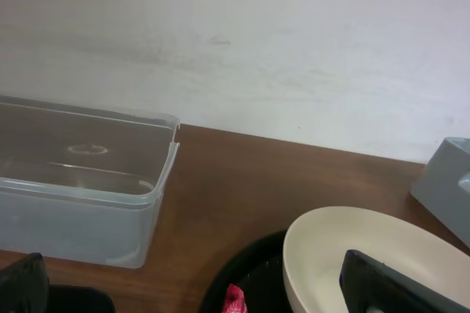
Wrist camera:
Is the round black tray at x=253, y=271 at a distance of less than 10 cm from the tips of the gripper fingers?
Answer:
Nope
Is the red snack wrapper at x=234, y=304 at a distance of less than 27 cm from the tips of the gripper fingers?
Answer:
Yep
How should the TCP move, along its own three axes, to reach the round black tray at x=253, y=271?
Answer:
5.8 cm right, 16.6 cm down and 15.7 cm forward
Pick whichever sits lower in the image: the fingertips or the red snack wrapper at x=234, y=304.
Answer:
The red snack wrapper at x=234, y=304
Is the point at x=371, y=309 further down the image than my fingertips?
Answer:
Yep
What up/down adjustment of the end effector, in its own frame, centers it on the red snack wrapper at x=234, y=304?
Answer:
14.0 cm down
